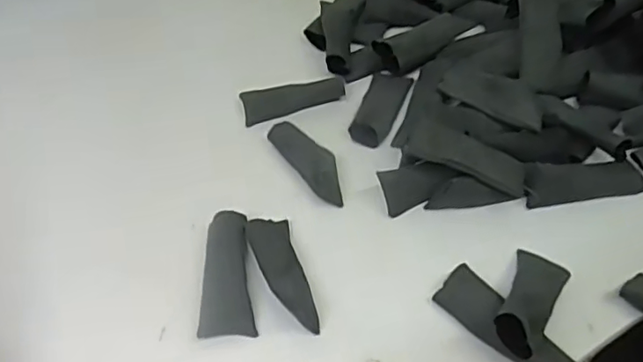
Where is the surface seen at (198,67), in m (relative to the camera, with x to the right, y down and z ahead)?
(-0.166, -0.153, 0.812)

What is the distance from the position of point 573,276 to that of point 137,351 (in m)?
0.344

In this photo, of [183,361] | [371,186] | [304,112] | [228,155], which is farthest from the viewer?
[228,155]

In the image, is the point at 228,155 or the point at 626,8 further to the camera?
the point at 228,155

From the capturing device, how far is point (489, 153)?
1.706 feet

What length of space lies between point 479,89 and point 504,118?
0.124 ft

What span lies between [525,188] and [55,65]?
68.0 cm

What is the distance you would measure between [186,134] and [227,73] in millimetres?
106

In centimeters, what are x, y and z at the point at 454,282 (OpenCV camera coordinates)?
(10.2, 7.7, 46.3)

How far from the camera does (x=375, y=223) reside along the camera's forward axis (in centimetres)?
52.5

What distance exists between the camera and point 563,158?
566 millimetres

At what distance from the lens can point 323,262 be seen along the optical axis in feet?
1.632

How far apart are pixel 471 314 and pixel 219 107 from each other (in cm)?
45.6

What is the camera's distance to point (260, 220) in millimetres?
503

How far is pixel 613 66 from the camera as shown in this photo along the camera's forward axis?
24.66 inches

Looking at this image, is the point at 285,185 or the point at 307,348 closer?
the point at 307,348

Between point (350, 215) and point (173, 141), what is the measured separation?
1.010ft

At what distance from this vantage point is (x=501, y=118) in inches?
22.01

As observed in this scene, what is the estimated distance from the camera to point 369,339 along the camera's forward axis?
0.451 m

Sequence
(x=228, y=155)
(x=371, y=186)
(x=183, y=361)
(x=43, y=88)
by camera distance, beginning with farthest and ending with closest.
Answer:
(x=43, y=88), (x=228, y=155), (x=371, y=186), (x=183, y=361)

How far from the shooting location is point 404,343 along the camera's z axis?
0.448m

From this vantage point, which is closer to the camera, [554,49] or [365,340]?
[365,340]

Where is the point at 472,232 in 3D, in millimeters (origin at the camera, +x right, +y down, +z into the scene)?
(128, 44, 513)
